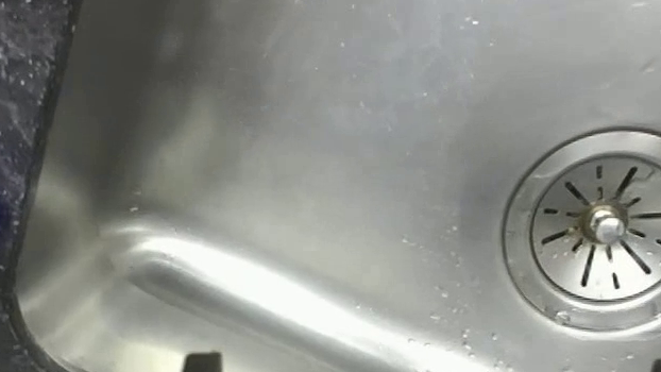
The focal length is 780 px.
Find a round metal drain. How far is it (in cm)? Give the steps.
Position in the image: (613, 233)
Endpoints: (615, 131), (615, 328)
Size in the image = 328 - 131 = 197 px
True size ≈ 11.0 cm
Distance from the camera = focal length · true size / size in the image = 780 · 11.0 / 197 = 43.6 cm
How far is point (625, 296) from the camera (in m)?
0.43
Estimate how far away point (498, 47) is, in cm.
38.9
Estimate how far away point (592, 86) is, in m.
0.39
